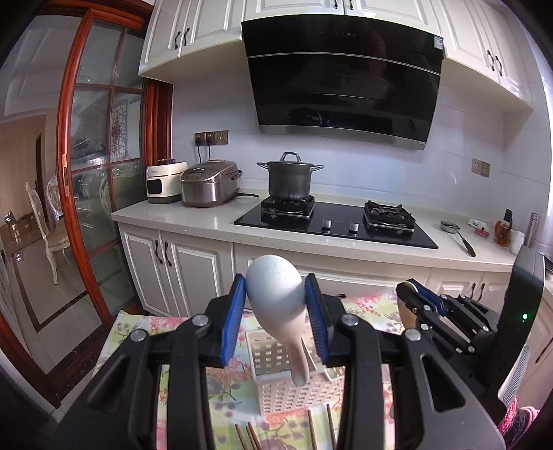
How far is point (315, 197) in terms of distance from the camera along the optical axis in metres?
1.198

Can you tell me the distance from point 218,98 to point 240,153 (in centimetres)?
41.2

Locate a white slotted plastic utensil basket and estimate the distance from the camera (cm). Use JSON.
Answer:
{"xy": [277, 374], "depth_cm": 20.1}

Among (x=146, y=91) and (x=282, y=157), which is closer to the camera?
(x=282, y=157)

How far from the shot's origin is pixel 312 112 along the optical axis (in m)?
0.925

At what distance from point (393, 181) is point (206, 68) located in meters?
1.303

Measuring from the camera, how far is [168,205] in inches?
42.47

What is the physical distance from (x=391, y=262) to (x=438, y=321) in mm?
544

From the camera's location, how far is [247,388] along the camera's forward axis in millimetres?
298

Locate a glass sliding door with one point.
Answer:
(97,165)

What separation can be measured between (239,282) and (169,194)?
3.712 ft

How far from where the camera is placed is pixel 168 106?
4.017ft

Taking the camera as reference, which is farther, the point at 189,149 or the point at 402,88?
the point at 189,149

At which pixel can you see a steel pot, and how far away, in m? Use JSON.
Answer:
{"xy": [290, 176], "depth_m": 0.854}

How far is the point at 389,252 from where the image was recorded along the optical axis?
0.610 metres

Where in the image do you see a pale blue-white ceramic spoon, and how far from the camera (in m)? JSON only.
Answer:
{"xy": [277, 287], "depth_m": 0.113}

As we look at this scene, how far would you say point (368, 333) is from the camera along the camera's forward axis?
0.221 feet

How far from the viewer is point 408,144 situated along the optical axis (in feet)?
2.915

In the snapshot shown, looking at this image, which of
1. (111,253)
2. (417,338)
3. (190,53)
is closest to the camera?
(417,338)

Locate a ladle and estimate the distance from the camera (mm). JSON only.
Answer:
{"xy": [455, 229], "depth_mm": 761}

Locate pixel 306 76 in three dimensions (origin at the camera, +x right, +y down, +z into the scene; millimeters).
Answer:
(139, -685, 786)

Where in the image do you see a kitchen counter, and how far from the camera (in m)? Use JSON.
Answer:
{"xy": [194, 214], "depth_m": 0.922}

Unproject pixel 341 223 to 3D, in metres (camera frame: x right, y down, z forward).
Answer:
(0.265, -0.017, 0.828)
